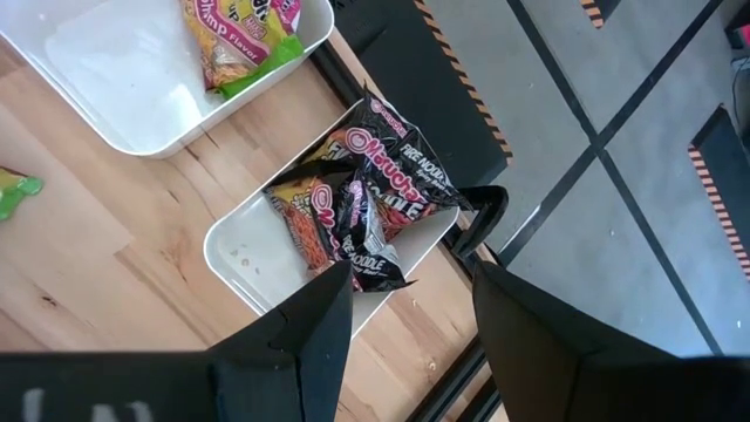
- end effector lateral offset to the green-yellow Maruchan packet at (x=19, y=185) (inches; positive means right): -10.7
- axial distance tip to the green-yellow Maruchan packet at (x=19, y=185) (inches): 6.5
